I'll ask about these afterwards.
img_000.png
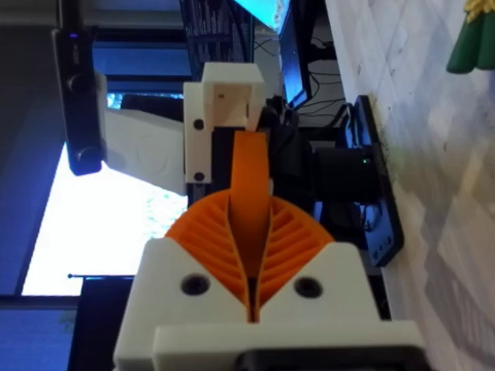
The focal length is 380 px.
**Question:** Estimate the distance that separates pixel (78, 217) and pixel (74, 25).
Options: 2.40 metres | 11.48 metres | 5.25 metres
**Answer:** 2.40 metres

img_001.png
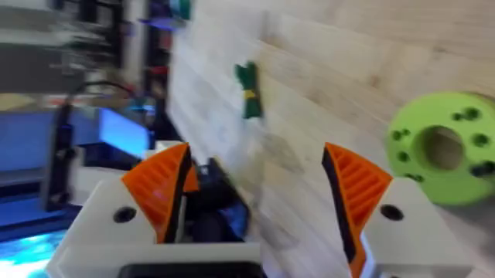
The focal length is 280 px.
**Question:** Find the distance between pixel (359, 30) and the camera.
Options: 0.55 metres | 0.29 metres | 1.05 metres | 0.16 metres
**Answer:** 0.29 metres

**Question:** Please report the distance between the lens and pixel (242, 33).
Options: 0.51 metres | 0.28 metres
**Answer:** 0.51 metres

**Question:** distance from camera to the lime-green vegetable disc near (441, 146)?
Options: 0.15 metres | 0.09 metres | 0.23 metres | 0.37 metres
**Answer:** 0.23 metres

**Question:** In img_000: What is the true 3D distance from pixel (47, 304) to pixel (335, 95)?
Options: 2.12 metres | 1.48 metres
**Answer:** 2.12 metres

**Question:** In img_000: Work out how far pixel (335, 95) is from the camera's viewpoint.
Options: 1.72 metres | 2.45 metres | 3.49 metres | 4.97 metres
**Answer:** 2.45 metres

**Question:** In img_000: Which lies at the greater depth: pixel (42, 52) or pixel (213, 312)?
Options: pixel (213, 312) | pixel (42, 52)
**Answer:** pixel (42, 52)

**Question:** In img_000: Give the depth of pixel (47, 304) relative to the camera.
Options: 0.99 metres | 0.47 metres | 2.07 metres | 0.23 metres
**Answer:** 2.07 metres

